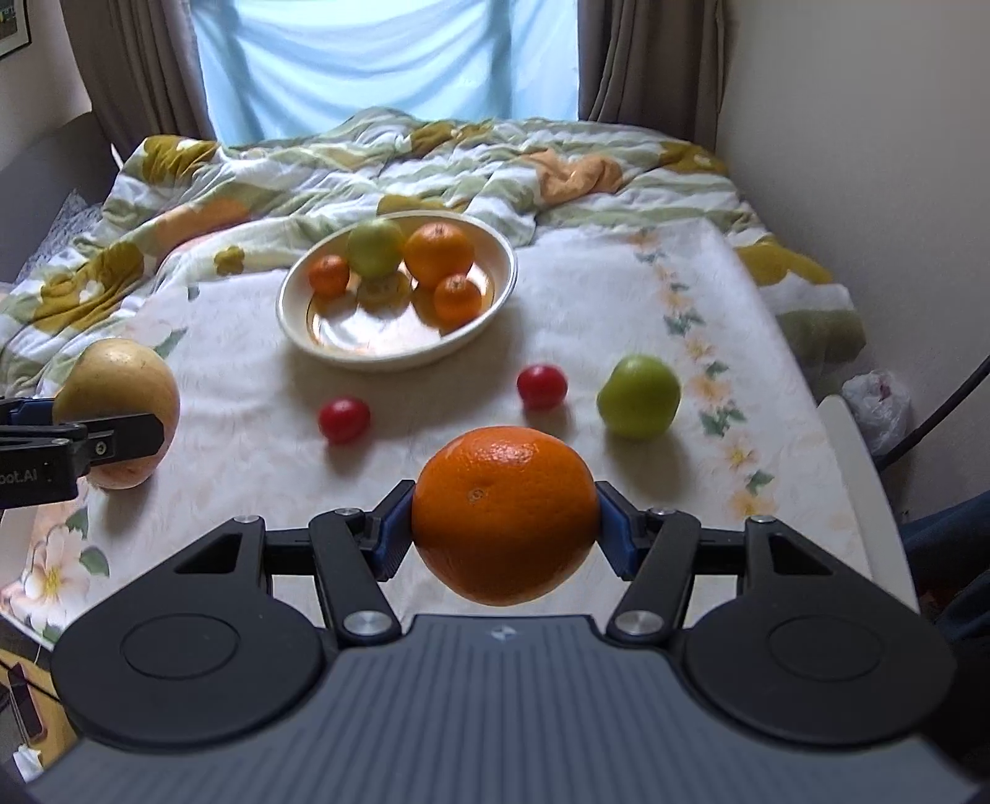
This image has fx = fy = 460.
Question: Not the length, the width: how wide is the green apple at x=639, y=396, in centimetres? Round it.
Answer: 5 centimetres

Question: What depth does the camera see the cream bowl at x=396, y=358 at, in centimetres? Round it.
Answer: 29 centimetres

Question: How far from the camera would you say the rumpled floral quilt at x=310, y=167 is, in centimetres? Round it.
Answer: 87 centimetres

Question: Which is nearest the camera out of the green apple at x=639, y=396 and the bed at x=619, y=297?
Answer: the green apple

